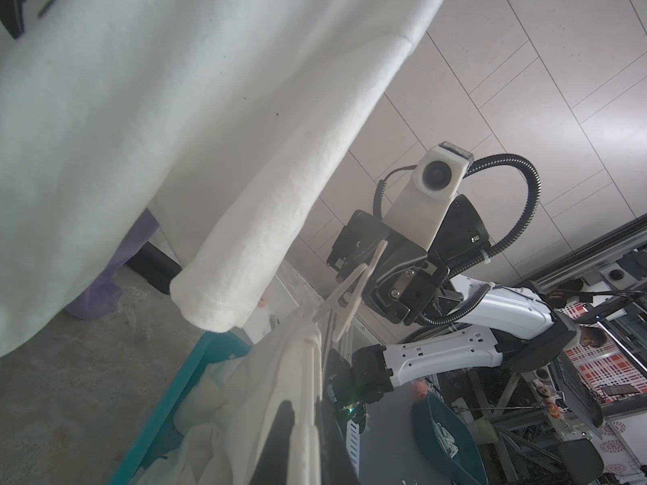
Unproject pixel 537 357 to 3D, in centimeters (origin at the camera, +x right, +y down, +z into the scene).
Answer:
(33.7, 17.2, 44.7)

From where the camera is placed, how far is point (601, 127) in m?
0.64

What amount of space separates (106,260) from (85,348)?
0.19 metres

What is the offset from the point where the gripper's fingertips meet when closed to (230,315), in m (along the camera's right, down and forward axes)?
(-0.055, -0.009, 0.079)

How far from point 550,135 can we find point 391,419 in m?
0.73

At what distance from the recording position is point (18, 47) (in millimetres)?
111

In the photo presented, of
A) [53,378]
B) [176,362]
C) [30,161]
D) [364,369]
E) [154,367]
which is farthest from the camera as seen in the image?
[364,369]

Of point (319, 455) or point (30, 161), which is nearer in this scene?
point (319, 455)

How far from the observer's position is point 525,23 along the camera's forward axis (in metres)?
0.58

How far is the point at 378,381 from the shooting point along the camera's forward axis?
521mm

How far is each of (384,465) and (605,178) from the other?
0.79 meters

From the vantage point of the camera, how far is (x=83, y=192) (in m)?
0.15

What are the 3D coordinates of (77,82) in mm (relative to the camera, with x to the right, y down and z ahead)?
(-117, -71, 123)

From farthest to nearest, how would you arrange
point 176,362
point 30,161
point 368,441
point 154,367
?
point 368,441
point 176,362
point 154,367
point 30,161

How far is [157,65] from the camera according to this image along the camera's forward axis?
0.416 ft

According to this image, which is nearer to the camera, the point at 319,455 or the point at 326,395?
the point at 319,455

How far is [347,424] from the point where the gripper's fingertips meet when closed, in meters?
0.57

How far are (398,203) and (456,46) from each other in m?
0.52

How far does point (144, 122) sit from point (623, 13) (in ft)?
2.81

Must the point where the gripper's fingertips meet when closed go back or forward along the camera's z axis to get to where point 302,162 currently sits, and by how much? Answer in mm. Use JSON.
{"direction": "forward", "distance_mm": 58}

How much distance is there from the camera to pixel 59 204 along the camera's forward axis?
0.500ft

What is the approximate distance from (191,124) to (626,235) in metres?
0.94

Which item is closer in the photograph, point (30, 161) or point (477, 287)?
point (30, 161)

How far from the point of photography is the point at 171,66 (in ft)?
0.42

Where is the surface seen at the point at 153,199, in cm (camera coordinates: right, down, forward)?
(-12.8, -3.0, 19.7)

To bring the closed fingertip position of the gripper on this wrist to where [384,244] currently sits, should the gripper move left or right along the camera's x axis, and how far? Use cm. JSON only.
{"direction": "right", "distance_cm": 5.5}

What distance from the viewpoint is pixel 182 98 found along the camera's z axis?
0.14 m
